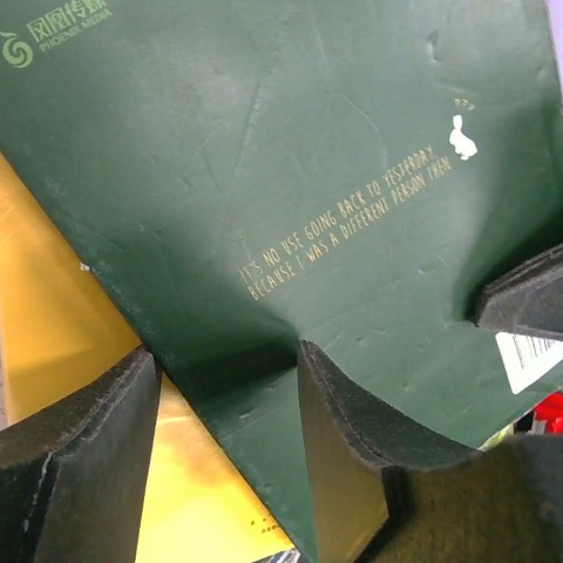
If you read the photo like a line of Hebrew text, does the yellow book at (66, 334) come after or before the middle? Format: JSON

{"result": "after"}

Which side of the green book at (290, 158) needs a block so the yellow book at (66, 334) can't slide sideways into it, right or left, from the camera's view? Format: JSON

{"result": "left"}

